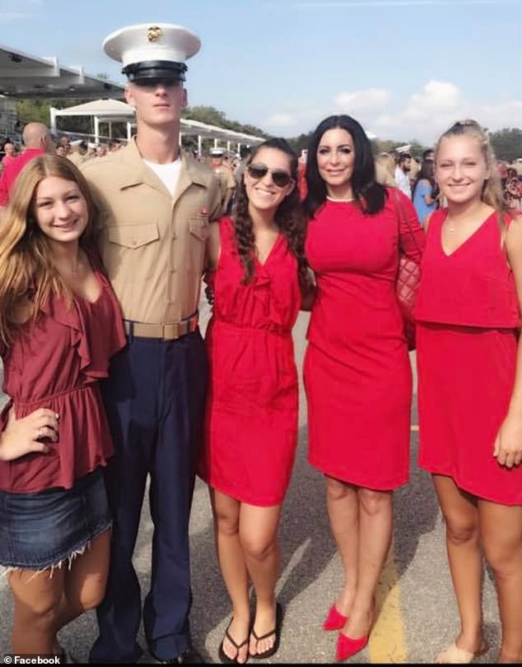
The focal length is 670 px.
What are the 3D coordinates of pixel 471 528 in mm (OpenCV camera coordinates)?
(791, 733, 2527)

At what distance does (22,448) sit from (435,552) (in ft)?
7.46

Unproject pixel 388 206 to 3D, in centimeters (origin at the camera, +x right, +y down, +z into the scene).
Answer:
(49, -49, 261)

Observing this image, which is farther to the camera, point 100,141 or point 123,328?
point 100,141

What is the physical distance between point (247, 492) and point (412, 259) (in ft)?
3.62

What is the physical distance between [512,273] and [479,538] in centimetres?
104

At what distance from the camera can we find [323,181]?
271 centimetres

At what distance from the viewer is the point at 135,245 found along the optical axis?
2393mm

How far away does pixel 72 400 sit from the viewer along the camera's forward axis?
2137mm

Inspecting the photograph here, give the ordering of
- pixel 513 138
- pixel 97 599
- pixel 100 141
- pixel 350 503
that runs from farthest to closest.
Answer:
pixel 100 141, pixel 513 138, pixel 350 503, pixel 97 599

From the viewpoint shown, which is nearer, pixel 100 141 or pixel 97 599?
pixel 97 599

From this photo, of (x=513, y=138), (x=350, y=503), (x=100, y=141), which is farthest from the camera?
(x=100, y=141)

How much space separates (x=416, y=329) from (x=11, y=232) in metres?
1.48

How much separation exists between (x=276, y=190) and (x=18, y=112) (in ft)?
164

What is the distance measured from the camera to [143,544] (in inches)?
137

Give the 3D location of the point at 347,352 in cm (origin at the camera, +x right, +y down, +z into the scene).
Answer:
(34, 7, 263)

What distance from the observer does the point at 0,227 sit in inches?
84.0

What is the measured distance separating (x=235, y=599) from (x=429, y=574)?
1.06 meters

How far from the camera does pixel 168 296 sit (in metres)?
2.43

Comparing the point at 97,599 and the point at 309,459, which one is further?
the point at 309,459

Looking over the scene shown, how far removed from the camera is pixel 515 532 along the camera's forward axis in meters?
2.33

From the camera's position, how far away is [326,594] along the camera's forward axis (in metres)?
3.07

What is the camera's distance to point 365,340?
8.51 ft
